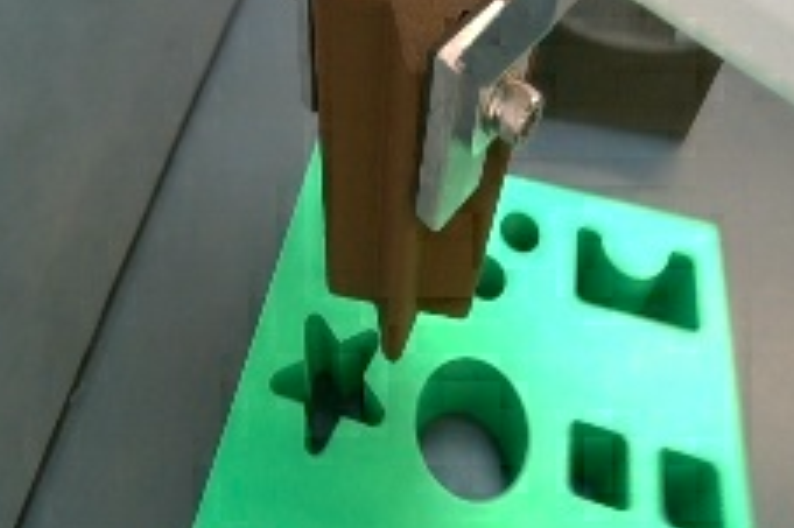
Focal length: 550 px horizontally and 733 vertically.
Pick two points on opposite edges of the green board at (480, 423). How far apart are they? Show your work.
Actual size ≈ 24.2 cm
Opposite edges: (229, 423), (739, 423)
Size in pixels = 739 − 229 = 510 px
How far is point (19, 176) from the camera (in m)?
0.318
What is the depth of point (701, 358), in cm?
27.0
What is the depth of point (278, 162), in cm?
40.6
